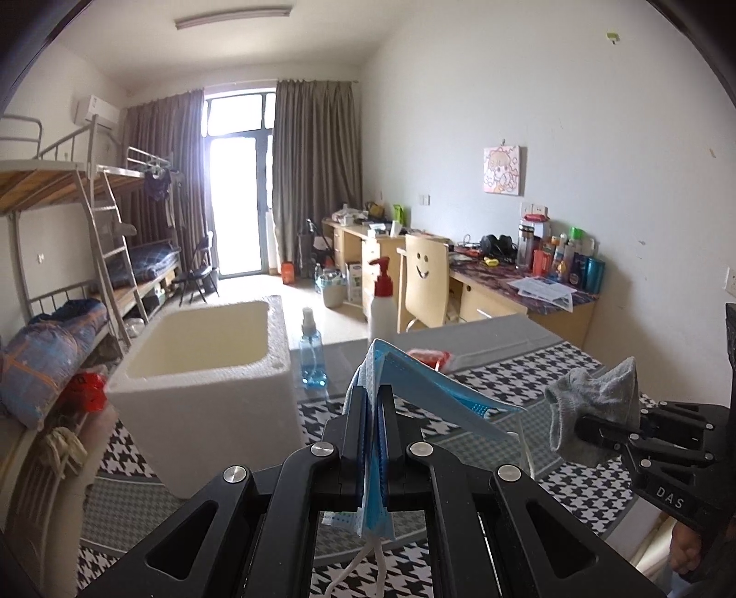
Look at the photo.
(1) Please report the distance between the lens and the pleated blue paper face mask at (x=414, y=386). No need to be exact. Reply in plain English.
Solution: From where the picture was taken, the pleated blue paper face mask at (x=414, y=386) is about 13 cm away.
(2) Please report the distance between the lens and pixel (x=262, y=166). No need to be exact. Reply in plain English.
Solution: From where the picture was taken, pixel (x=262, y=166) is about 315 cm away.
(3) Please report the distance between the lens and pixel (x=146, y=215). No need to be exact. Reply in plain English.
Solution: From where the picture was taken, pixel (x=146, y=215) is about 261 cm away.
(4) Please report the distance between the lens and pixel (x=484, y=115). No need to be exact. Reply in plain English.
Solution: From where the picture was taken, pixel (x=484, y=115) is about 133 cm away.
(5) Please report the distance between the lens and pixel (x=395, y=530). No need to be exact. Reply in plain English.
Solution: From where the picture was taken, pixel (x=395, y=530) is about 22 cm away.
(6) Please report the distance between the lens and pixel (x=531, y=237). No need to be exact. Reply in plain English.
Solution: From where the picture was taken, pixel (x=531, y=237) is about 112 cm away.
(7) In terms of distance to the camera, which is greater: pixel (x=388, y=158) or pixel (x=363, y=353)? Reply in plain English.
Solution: Between pixel (x=388, y=158) and pixel (x=363, y=353), the more distant from the lens is pixel (x=388, y=158).
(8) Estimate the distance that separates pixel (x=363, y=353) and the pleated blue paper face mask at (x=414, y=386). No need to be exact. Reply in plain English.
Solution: The straight-line distance between pixel (x=363, y=353) and the pleated blue paper face mask at (x=414, y=386) is 39 cm.
